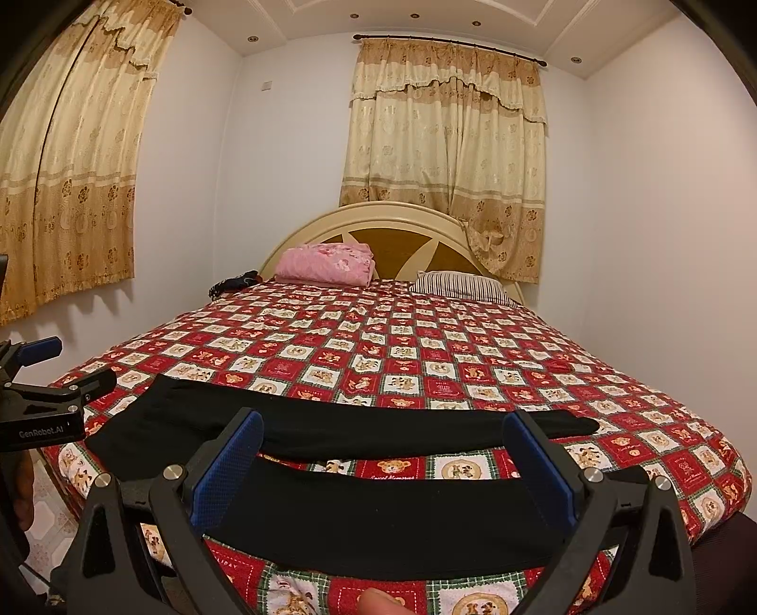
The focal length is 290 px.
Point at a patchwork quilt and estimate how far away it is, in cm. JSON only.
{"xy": [379, 344], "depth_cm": 82.2}
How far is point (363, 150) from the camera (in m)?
1.818
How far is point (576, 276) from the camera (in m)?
1.819
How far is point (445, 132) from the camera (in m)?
1.726
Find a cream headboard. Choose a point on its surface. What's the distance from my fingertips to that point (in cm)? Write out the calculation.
Where the fingertips would meet: pixel (385, 406), depth ≈ 12.9 cm
Cream headboard: pixel (408, 238), depth ≈ 193.0 cm
Ahead = object depth - fingertip depth = 193.0 - 12.9 = 180.1 cm
Right of the fingertips ≈ 17.1 cm
Down from the fingertips ≈ -63.7 cm
Total distance = √(ahead² + right² + down²) = √(180.1² + 17.1² + (-63.7)²) = 191.8 cm
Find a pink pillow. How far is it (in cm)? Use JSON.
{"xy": [332, 263], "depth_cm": 165.5}
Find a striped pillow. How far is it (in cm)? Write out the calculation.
Location: (455, 285)
Opposite edges: (416, 279), (505, 291)
Size in the image = √((505 - 416)² + (291 - 279)²) = 90 px
True size ≈ 55.6 cm
Distance = focal length · true size / size in the image = 290 · 55.6 / 90 = 179.2 cm
